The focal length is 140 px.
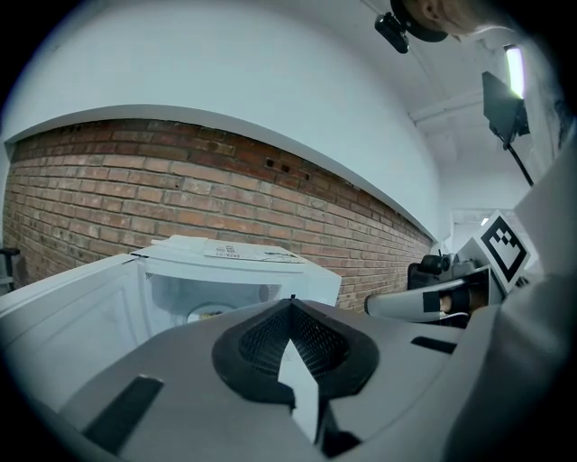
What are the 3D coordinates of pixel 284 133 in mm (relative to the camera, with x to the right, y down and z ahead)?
(-12, -351, 436)

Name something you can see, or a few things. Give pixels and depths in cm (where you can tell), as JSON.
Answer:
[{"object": "open chamber", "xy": [209, 313]}, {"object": "closed point", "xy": [291, 306], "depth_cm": 9.8}]

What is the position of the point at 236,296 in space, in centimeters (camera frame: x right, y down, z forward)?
(-19.6, 25.3, 47.8)

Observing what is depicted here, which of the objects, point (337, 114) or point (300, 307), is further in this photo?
point (337, 114)

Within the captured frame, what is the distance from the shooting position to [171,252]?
8.75 inches

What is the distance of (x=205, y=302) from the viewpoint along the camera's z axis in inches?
15.75

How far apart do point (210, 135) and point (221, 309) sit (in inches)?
25.48

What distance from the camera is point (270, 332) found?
78mm

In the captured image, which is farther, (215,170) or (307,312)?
(215,170)

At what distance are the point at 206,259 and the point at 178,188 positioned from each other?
37.4 centimetres

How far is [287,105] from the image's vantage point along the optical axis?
0.43 metres

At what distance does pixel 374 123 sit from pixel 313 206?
74.9cm

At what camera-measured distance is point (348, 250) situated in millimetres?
790

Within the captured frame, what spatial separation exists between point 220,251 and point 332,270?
2.066 ft

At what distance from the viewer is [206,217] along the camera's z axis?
0.47 m

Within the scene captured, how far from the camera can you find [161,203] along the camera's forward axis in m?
0.40

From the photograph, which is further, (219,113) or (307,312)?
(219,113)

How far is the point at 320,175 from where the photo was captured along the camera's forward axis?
2.196ft
